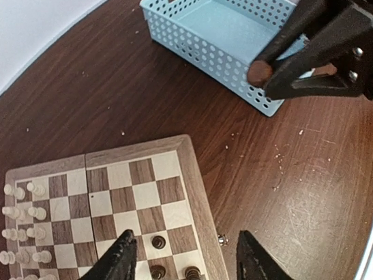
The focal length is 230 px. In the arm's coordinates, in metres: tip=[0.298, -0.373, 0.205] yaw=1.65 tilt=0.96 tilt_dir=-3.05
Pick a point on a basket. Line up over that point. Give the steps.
Basket: pixel (192, 48)
Going straight down, the gripper lands at: (191, 244)
Offset right in the image ≈ 0.005 m
Offset up in the image ≈ 0.275 m
Image right, in the arm's axes = (cos(yaw), sin(yaw)) = (cos(1.65), sin(1.65)) = (-0.079, 0.997)
Image up, in the arm's axes = (-sin(yaw), cos(yaw)) = (-0.997, -0.079)
Move = offset right × image right + offset up × image up = 0.005 × (-0.079, 0.997) + 0.275 × (-0.997, -0.079) = (-0.275, -0.017) m
Goal = tip + move = (0.298, -0.373) + (-0.275, -0.017) = (0.023, -0.390) m
Length of the move = √((-0.275)² + (-0.017)²) = 0.276 m
Lined up before the move (within 0.02 m)? 0.276 ≥ 0.02, so no
